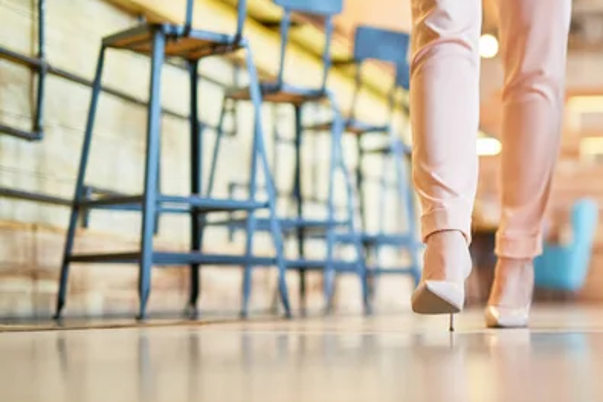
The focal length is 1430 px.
* **the stool footrest at [174, 259] range from camera:** 3.7 metres
* **the beige high heel shoe at [443, 275] vs the blue metal bar stool at [321, 97] nearer:** The beige high heel shoe
* **line length the blue metal bar stool at [321, 97] to the stool leg at [150, 170]:** 1.0 metres
